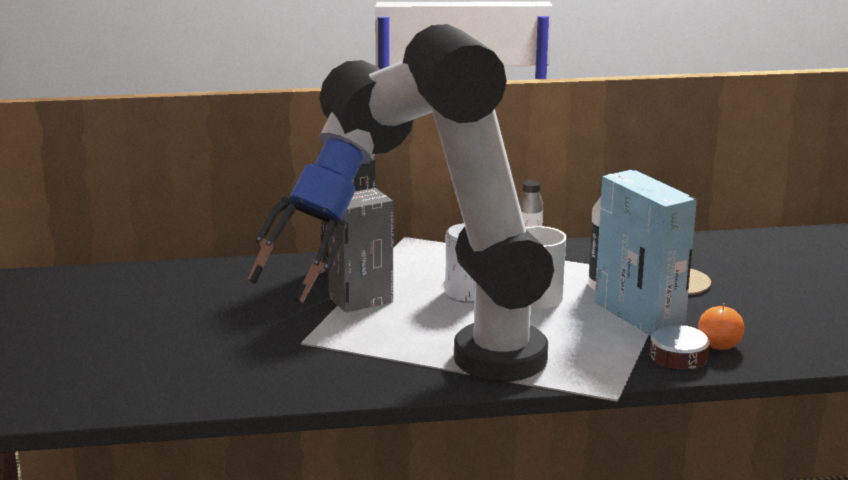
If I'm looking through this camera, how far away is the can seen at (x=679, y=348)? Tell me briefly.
Estimated at 1.99 m.
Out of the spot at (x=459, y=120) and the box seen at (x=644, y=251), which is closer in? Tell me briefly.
The spot at (x=459, y=120) is closer to the camera.
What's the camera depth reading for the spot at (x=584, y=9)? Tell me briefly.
The depth is 5.14 m.
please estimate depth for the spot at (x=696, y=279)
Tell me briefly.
The spot at (x=696, y=279) sits about 2.28 m away.
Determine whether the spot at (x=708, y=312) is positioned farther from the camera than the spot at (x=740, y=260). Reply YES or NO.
NO.
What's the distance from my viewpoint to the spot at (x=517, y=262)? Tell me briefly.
1.90 m, roughly.
